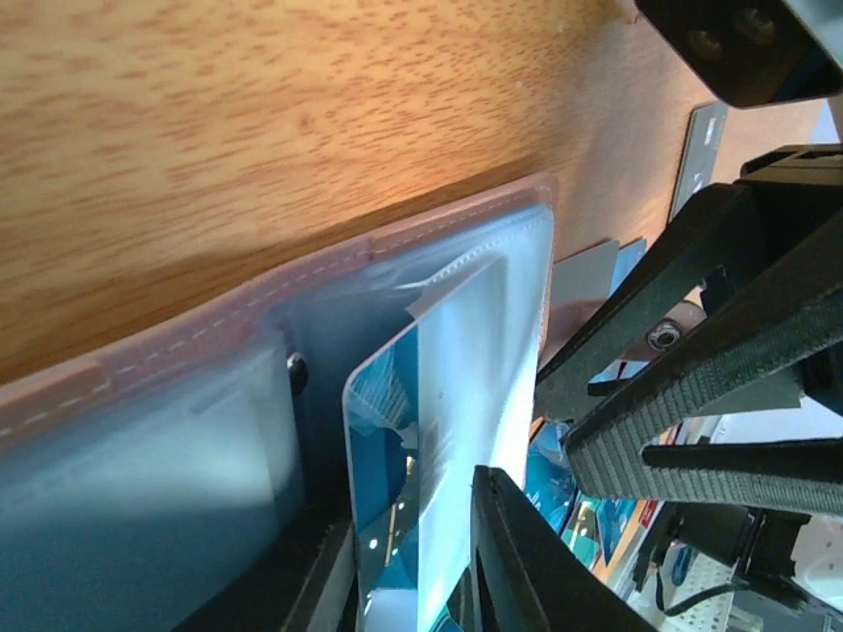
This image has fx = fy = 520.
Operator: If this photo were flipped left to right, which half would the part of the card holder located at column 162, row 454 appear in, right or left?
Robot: right
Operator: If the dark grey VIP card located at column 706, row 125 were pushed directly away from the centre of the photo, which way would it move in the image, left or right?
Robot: right
